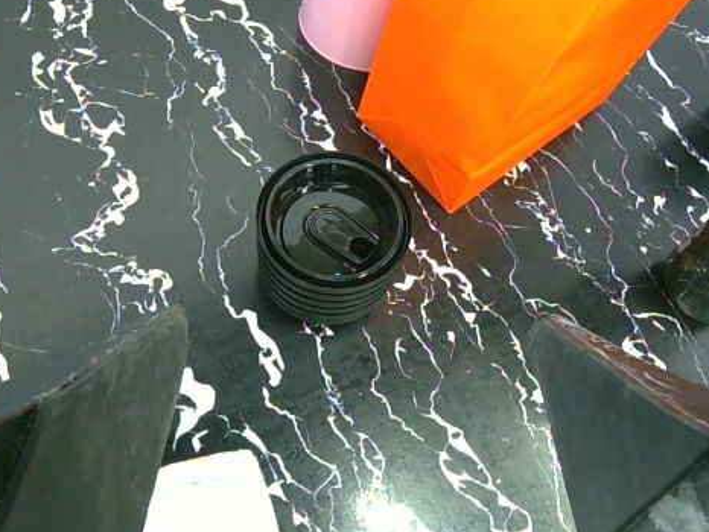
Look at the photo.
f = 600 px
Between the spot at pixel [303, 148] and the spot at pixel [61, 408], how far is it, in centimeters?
38 cm
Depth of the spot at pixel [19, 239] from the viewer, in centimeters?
38 cm
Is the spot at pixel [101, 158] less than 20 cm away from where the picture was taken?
no
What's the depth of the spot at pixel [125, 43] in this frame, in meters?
0.46 m
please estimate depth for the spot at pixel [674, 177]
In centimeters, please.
51 cm
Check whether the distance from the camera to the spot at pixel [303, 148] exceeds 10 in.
yes
